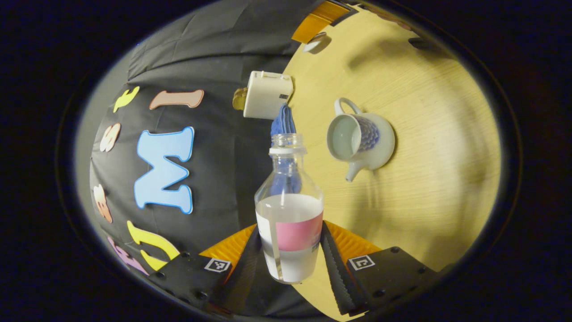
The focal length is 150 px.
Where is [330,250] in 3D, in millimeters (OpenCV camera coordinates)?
(32, 73, 84)

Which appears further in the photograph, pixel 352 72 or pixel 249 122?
pixel 249 122

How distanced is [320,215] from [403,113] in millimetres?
178

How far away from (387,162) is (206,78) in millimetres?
898

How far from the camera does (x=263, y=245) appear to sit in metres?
0.110

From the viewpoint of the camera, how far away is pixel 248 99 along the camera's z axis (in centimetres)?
46.6

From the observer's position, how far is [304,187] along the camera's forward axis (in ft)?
0.345

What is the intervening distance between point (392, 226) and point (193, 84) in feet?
3.225

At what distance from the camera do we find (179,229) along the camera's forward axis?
0.392 metres

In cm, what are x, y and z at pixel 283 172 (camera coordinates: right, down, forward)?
(-0.2, 0.8, 10.8)

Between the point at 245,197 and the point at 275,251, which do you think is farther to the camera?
the point at 245,197

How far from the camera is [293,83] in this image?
1.543ft

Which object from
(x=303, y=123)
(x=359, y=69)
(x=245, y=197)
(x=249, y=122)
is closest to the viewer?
(x=359, y=69)

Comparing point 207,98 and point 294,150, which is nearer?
point 294,150

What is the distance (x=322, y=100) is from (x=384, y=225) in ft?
1.045

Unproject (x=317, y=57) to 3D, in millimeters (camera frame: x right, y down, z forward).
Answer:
(91, -354, 300)

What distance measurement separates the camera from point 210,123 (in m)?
0.543

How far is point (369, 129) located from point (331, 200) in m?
0.192

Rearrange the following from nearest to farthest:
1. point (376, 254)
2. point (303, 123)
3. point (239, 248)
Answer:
point (376, 254) → point (239, 248) → point (303, 123)

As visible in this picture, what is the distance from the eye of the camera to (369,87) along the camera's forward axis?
0.177 m

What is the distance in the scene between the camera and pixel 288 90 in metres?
0.453

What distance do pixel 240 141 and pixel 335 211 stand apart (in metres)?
0.482

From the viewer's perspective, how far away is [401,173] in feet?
0.460
